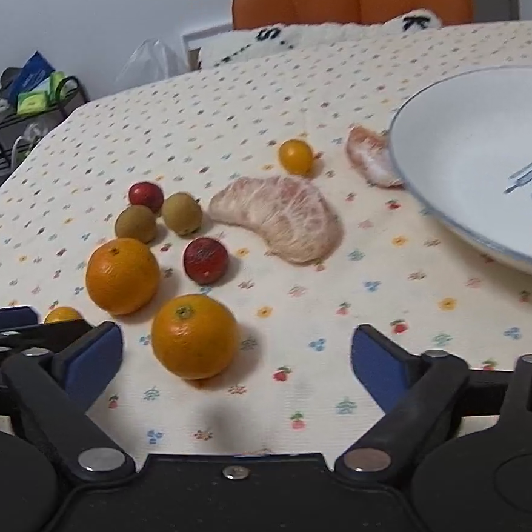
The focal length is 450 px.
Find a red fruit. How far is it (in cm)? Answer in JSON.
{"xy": [206, 260], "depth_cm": 23.9}
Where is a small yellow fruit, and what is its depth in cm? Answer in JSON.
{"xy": [295, 157], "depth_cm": 29.6}
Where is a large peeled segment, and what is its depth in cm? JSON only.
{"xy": [280, 219], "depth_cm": 25.2}
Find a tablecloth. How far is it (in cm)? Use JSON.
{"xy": [495, 337], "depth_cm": 16.8}
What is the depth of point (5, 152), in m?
2.016
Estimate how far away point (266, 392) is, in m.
0.184
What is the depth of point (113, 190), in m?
0.366
